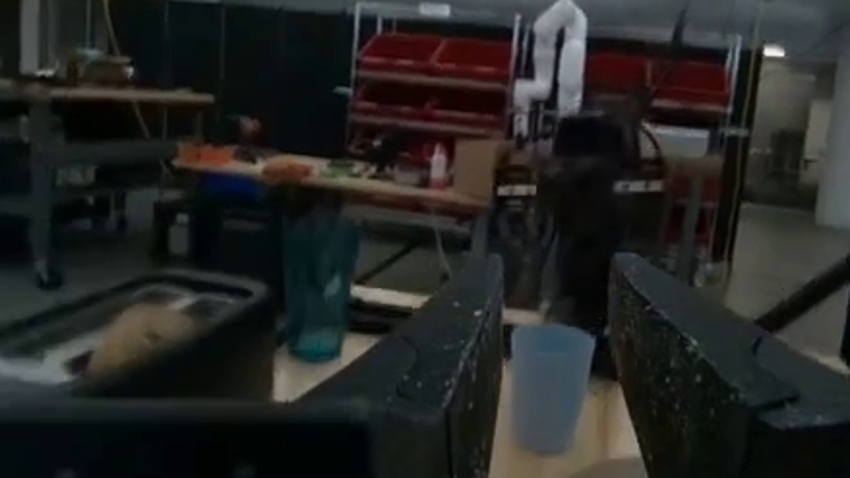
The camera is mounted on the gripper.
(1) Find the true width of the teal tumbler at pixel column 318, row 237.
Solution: 2.8 inches
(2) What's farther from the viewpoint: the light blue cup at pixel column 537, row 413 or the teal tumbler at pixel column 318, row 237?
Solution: the teal tumbler
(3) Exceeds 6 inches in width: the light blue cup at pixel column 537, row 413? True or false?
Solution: false
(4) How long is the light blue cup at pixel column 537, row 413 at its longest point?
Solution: 4.5 inches
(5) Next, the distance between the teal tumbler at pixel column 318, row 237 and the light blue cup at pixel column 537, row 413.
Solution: 12.3 inches
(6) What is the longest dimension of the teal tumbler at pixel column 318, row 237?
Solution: 6.9 inches
